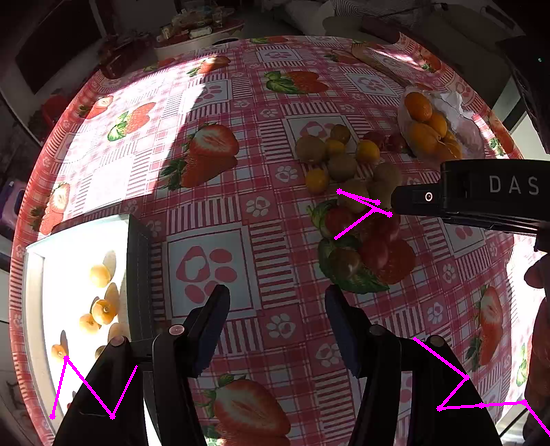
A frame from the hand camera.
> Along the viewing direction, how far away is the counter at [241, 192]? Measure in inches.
7 inches.
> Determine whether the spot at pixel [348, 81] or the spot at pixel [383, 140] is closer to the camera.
The spot at pixel [383, 140].
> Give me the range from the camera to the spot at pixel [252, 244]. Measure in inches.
6 inches.
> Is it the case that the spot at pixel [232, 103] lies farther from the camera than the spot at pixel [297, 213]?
Yep.
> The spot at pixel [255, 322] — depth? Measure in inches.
5 inches.
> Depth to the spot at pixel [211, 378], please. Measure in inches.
5 inches.
